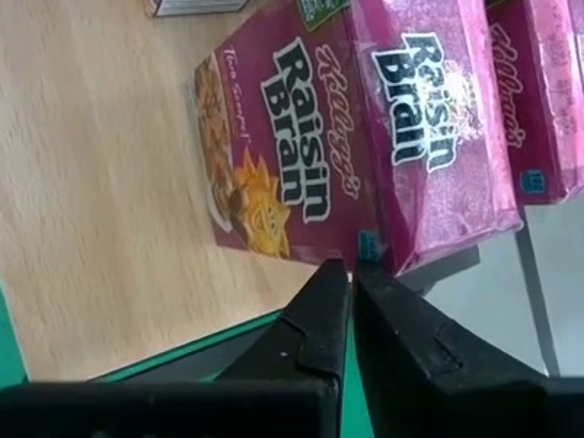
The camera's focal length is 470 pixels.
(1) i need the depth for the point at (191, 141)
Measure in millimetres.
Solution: It's about 205 millimetres away.
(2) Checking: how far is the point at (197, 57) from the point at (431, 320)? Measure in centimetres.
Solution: roughly 17.0 centimetres
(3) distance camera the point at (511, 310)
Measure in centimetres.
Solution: Its depth is about 161.9 centimetres.
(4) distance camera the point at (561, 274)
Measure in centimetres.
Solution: 171.6 centimetres or so.
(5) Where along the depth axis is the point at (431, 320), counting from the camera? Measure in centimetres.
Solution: Its depth is about 7.3 centimetres.
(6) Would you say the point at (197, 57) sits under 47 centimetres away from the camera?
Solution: Yes.
